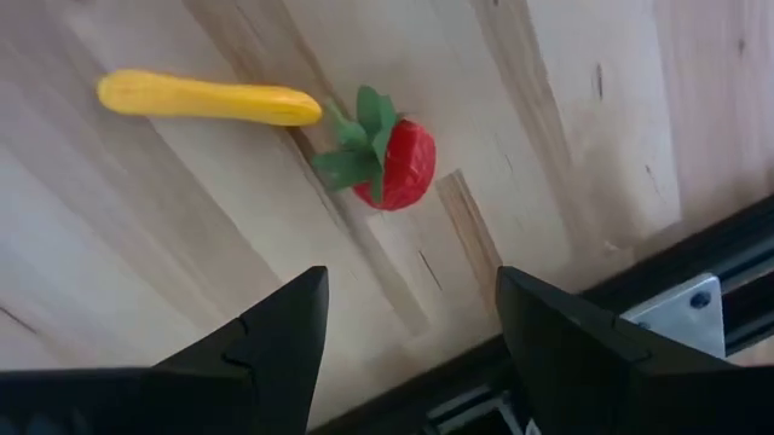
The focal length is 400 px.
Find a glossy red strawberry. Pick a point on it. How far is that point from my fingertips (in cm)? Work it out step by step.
Where the fingertips would meet: pixel (423, 283), depth ≈ 10.9 cm
Glossy red strawberry: pixel (382, 163), depth ≈ 12.2 cm
Ahead = object depth - fingertip depth = 12.2 - 10.9 = 1.3 cm
Right of the fingertips ≈ -1.1 cm
Down from the fingertips ≈ -3.5 cm
Distance = √(ahead² + right² + down²) = √(1.3² + (-1.1)² + (-3.5)²) = 3.9 cm
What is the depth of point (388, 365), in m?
0.201
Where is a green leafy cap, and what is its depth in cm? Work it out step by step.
Location: (351, 167)
Edges: (345, 187), (368, 87)
Apparent size = √((368 - 345)² + (187 - 87)²) = 103 px
True size ≈ 3.3 cm
Distance from the camera = focal length × true size / apparent size = 400 × 3.3 / 103 = 12.8 cm
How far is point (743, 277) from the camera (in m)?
0.184
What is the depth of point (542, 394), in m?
0.084
